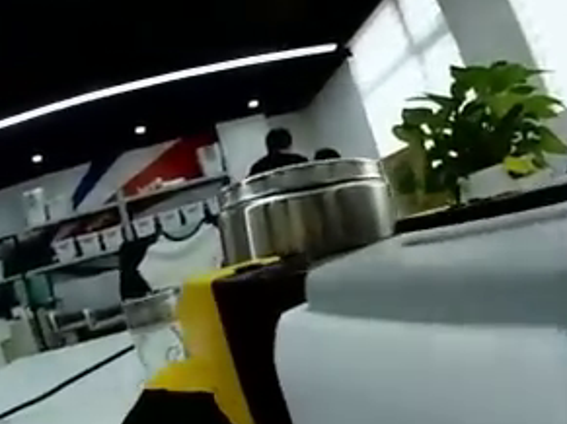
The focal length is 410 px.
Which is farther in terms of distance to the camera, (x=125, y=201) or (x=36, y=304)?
(x=125, y=201)

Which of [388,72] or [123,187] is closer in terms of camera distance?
[388,72]

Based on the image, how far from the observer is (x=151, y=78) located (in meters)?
3.627

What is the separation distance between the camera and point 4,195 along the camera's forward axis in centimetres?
449.5

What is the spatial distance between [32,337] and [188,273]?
10.937ft

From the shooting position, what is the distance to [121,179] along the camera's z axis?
5064 mm

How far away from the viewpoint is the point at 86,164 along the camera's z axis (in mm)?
5032

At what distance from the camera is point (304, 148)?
218.33 inches

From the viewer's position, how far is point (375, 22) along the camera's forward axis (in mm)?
3693

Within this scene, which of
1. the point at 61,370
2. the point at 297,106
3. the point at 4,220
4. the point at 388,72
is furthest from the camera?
the point at 297,106

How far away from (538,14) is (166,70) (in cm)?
323.5

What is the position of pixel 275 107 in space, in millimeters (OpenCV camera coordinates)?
(-126, -1424, 5521)

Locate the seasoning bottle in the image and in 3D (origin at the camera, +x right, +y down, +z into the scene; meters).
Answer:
[304,209], at (0.004, -0.001, 0.085)

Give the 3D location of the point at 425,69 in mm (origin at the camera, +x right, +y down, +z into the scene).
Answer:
(1199, -1225, 3204)

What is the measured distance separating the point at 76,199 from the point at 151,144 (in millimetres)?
1247

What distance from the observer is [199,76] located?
180.32 inches

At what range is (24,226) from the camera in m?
4.539
